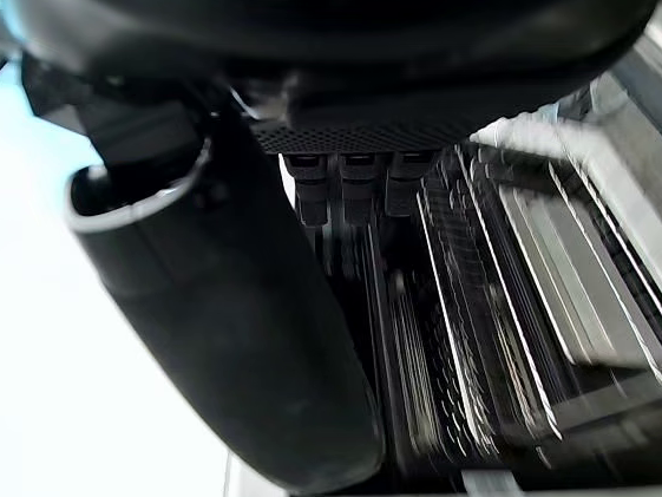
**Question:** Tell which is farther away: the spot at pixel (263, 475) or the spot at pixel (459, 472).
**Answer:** the spot at pixel (459, 472)

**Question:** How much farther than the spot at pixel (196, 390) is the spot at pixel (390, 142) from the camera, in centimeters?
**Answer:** 2.3 cm

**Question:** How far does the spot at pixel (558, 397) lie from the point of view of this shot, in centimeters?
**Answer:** 39.7 cm

